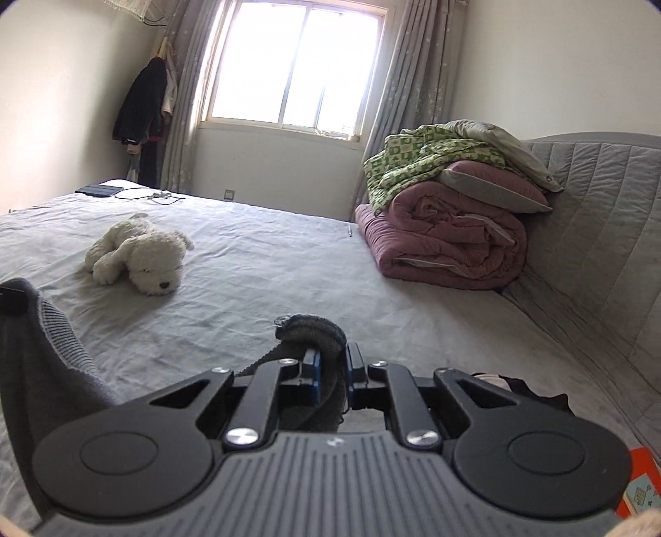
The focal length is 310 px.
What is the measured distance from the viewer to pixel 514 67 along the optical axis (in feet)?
3.92

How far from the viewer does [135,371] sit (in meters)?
0.33

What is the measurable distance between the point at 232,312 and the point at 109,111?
2.31m

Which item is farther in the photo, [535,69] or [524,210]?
[535,69]

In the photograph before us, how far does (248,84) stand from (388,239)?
7.123 feet

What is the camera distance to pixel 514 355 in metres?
0.55

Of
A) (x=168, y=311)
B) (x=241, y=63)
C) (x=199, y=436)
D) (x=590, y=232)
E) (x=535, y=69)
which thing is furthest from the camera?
(x=241, y=63)

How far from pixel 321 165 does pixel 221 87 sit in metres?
1.17

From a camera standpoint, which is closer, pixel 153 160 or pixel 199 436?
pixel 199 436

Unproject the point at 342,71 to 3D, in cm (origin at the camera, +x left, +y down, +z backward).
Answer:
(-8.4, -170.5, -217.5)

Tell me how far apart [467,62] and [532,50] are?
0.96 metres

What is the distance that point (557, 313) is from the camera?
2.207ft

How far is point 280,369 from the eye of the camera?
0.09m

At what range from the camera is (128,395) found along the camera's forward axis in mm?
292

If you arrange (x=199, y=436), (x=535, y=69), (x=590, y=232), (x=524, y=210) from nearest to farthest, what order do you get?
(x=199, y=436)
(x=590, y=232)
(x=524, y=210)
(x=535, y=69)

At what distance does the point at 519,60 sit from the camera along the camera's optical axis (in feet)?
3.75

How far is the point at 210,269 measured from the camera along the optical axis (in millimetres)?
678

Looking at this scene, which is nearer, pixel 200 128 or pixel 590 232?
pixel 590 232

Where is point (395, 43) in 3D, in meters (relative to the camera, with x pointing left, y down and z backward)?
(-0.490, -1.793, -1.851)

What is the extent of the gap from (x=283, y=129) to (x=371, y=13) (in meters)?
1.38

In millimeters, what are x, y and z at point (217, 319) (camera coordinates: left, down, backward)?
(197, 77, -499)

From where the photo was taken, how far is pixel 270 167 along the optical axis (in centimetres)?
232.6

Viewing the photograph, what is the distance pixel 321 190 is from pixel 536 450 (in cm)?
244.0
